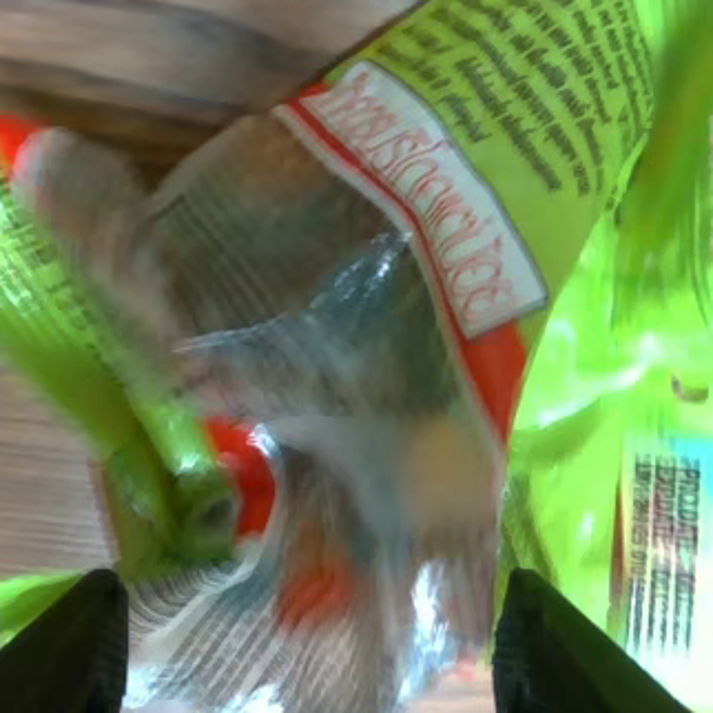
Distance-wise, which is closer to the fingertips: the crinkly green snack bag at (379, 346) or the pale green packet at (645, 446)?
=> crinkly green snack bag
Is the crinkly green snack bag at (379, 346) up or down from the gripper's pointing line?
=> up
